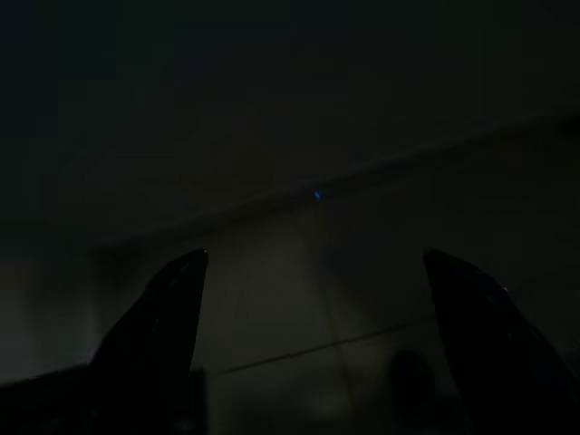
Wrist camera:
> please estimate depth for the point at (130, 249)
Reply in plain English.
About 0.792 metres from the camera.
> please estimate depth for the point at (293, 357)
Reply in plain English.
About 0.638 metres from the camera.
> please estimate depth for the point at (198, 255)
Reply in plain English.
About 0.103 metres from the camera.
